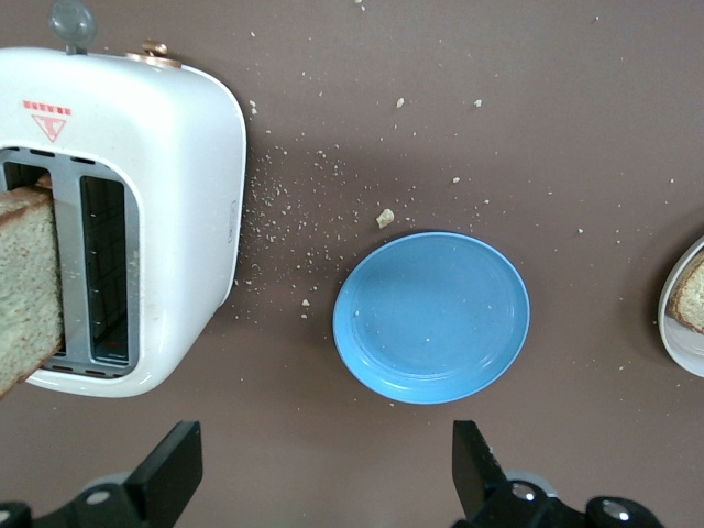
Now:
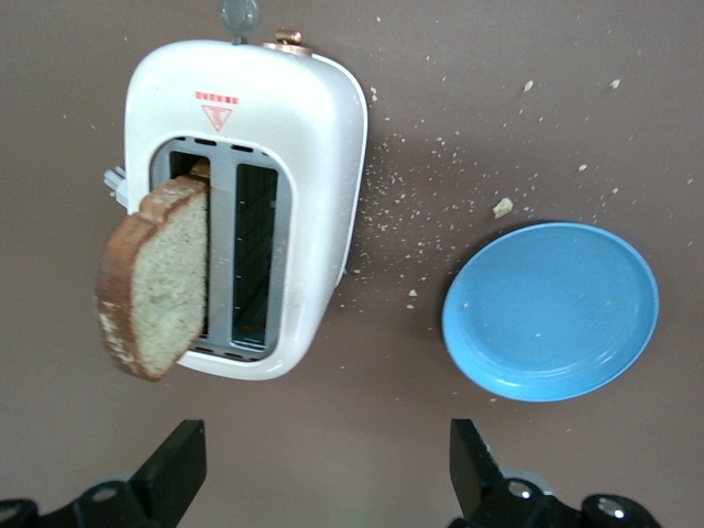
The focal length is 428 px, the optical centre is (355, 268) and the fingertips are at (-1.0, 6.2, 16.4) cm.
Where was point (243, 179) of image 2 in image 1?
[97, 192]
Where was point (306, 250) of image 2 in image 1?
[159, 262]
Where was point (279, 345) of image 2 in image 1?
[142, 360]
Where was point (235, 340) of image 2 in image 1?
[98, 357]
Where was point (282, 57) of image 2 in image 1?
[122, 68]
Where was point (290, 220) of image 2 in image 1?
[140, 233]
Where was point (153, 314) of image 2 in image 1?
out of view
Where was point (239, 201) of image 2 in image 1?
[88, 214]
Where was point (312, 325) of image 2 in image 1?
[182, 337]
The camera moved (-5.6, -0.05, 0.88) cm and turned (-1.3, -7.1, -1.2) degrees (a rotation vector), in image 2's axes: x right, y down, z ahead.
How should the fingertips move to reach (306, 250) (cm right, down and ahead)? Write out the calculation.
In image 1: (159, 262)
Lens distortion: small
Without the rotation = (159, 262) rotated by (1.3, 7.1, 1.2) degrees = (220, 249)
Parallax in x = 220 - 306 = -86 px
Pixels from centre = 220 - 355 = -135 px
Depth = (focal length × move right - pixels from centre × move ahead) / parallax = (428 × (-5.6) - (-135) × 0.88) / (-86) = (-2396.8 - (-118.8)) / (-86) = -2278 / (-86) = 26.5 cm
Right of the camera = (x - centre x) × depth / focal length = (306 - 355) × 26.5 / 428 = -3.0 cm
Down from the camera = (y - centre y) × depth / focal length = (250 - 268) × 26.5 / 428 = -1.1 cm
From the fingertips = (right, down, depth) - fingertips = (-3.0, -1.1, 26.5) - (-1.0, 6.2, 16.4) = (-2.0, -7.3, 10.1) cm
Between the fingers? no
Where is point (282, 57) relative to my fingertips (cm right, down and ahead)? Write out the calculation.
In image 1: (122, 68)
Lens distortion: small
Without the rotation = (122, 68) rotated by (1.3, 7.1, 1.2) degrees = (189, 64)
Parallax in x = 189 - 282 = -93 px
Pixels from centre = 189 - 355 = -166 px
Depth = (focal length × move right - pixels from centre × move ahead) / parallax = (428 × (-5.6) - (-166) × 0.88) / (-93) = (-2396.8 - (-146.08)) / (-93) = -2250.72 / (-93) = 24.2 cm
Right of the camera = (x - centre x) × depth / focal length = (282 - 355) × 24.2 / 428 = -4.1 cm
Down from the camera = (y - centre y) × depth / focal length = (57 - 268) × 24.2 / 428 = -11.9 cm
From the fingertips = (right, down, depth) - fingertips = (-4.1, -11.9, 24.2) - (-1.0, 6.2, 16.4) = (-3.1, -18.1, 7.8) cm
Between the fingers? no
